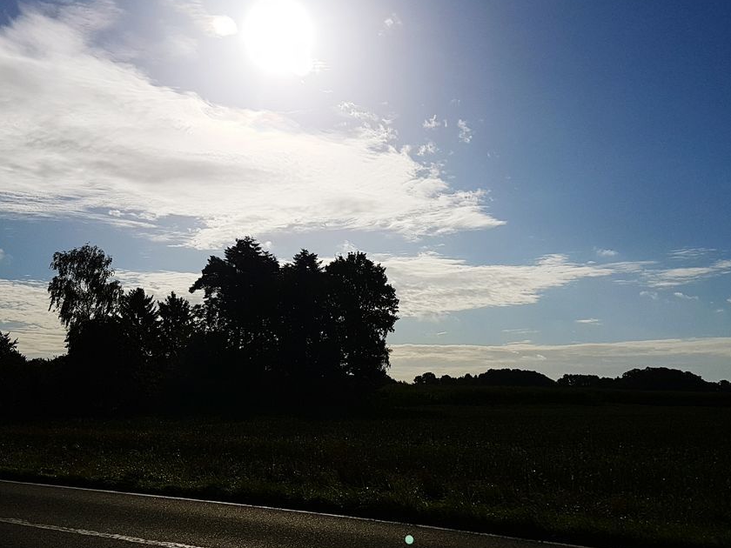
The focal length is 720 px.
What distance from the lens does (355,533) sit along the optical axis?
9393 millimetres

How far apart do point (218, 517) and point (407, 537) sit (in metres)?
3.01

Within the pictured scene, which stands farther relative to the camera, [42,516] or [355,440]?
[355,440]

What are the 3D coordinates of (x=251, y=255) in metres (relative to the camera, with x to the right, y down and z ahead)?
(-12.49, -1.99, 78.32)

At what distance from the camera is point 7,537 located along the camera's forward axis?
8.90 metres

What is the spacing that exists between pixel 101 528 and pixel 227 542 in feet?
6.53

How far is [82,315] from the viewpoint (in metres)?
69.5

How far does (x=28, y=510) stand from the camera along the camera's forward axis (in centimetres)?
1089

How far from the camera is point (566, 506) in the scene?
12.3 metres

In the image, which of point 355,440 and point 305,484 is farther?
point 355,440

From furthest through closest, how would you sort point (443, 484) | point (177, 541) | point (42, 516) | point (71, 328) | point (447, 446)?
point (71, 328) > point (447, 446) > point (443, 484) > point (42, 516) > point (177, 541)

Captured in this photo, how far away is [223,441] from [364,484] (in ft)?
51.9

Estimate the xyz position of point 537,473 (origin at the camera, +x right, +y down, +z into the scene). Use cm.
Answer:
(471, 549, 1965)

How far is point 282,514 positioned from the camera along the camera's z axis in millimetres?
10890

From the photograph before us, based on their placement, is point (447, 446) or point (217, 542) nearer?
point (217, 542)

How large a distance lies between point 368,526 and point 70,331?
64.2 metres

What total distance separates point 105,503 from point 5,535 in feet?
8.90

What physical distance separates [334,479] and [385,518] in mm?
4718

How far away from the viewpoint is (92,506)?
11.3 m

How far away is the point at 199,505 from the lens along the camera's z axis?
11631 mm

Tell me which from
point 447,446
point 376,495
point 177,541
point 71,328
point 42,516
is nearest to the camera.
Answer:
point 177,541

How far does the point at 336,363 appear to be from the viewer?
75.9m

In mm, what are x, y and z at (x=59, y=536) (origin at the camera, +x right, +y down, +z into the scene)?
(-3908, 3358, 8976)
